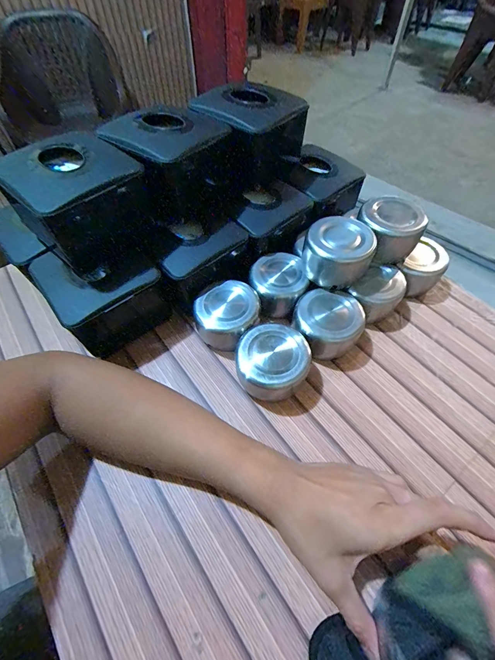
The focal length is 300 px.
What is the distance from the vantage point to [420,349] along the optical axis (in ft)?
1.267

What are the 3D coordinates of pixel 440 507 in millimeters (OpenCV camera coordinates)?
(140, 129, 217)

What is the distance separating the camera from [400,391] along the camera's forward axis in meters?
0.356

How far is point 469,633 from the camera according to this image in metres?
0.174

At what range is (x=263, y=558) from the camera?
0.872ft

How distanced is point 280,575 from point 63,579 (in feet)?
0.622

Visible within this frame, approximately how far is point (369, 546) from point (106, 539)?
227 millimetres

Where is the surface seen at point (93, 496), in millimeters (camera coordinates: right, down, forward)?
(-151, 163, 293)

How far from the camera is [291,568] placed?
261 mm

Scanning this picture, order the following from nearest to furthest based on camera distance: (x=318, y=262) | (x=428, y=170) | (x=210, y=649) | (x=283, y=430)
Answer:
(x=210, y=649)
(x=283, y=430)
(x=318, y=262)
(x=428, y=170)

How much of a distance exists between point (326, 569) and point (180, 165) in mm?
423

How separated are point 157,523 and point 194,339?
202 millimetres

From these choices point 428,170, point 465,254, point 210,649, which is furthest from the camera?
point 428,170

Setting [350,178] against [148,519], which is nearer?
[148,519]

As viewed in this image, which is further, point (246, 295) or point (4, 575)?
point (4, 575)

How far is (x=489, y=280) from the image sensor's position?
4.660 feet

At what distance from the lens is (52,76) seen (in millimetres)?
190

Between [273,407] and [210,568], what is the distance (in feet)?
0.512

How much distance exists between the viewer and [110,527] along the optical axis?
0.913 feet

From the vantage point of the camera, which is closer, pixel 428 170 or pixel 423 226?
pixel 423 226

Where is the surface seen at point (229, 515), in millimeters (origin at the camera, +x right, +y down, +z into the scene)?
(-17, 175, 283)

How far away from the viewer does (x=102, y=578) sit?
26.0cm

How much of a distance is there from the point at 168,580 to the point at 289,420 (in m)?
0.179
